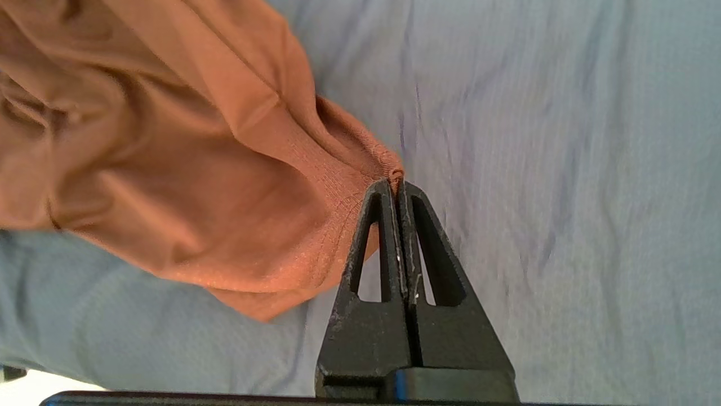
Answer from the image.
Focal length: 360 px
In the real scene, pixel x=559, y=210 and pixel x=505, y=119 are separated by 8 cm, point to point.
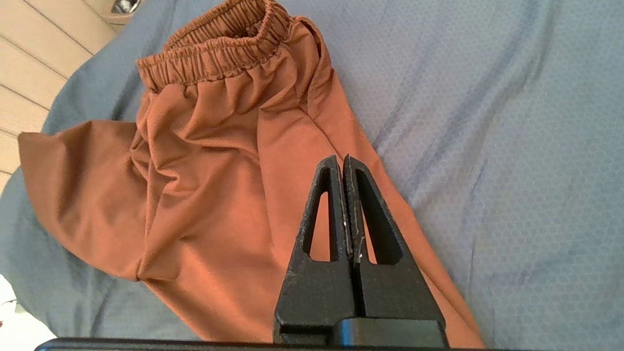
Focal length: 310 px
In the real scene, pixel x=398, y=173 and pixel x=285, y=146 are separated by 12 cm, point to point.
